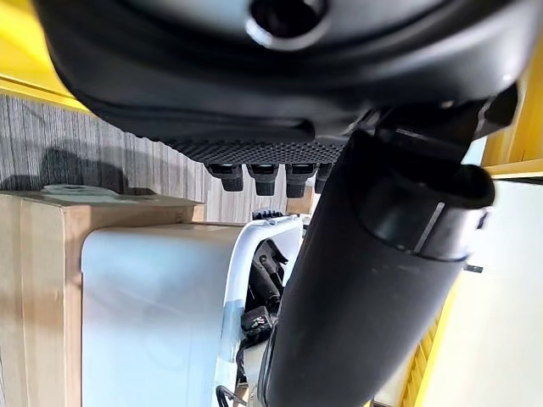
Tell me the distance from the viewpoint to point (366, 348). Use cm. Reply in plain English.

Depth: 7.9 cm.

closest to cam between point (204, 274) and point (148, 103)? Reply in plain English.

Point (148, 103) is nearer.

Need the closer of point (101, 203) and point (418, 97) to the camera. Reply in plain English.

Point (418, 97), it seems.

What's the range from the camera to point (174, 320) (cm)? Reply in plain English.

Somewhere near 36.6 cm.

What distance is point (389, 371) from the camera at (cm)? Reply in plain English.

8.4 cm.

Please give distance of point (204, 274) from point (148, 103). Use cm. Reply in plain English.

~29.9 cm

